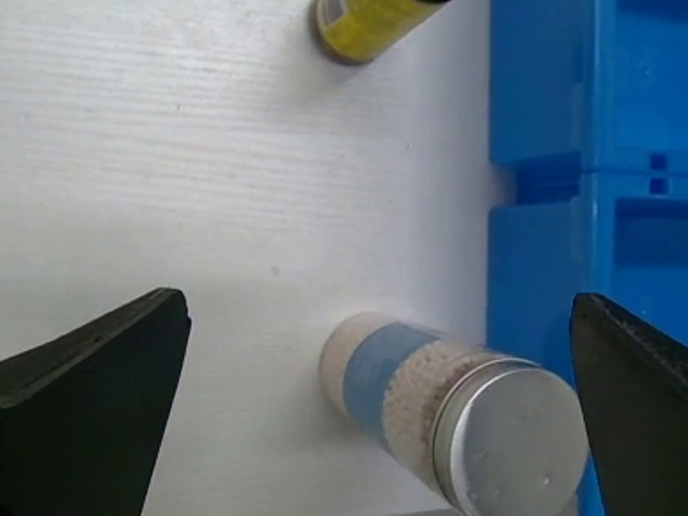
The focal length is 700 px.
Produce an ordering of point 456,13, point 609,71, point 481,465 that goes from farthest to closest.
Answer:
1. point 456,13
2. point 609,71
3. point 481,465

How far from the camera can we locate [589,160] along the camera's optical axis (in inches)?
11.33

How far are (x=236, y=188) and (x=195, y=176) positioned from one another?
21 mm

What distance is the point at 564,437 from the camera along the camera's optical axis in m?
0.241

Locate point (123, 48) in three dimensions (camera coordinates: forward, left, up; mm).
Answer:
(332, 103, 99)

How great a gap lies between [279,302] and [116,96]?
4.96 inches

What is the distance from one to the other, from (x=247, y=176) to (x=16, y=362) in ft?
0.830

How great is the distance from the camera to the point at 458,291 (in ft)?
1.282

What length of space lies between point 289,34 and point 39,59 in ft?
0.385

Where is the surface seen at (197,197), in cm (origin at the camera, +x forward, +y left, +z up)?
(34.5, 7.1, 3.0)

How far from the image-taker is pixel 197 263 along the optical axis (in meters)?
0.347

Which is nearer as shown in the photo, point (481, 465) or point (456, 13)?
point (481, 465)

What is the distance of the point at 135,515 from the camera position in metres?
0.130

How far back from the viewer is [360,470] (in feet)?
1.240

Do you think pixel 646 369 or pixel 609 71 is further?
pixel 609 71

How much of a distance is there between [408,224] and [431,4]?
137mm

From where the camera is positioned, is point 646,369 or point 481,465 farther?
point 481,465

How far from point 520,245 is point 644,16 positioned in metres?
0.186

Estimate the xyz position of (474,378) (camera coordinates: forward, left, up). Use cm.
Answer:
(23.9, -4.5, -4.1)

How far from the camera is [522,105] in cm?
35.5

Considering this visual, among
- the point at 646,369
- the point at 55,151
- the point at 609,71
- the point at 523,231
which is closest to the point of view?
the point at 646,369

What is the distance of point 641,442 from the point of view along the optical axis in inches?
4.06

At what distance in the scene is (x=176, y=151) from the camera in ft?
1.119
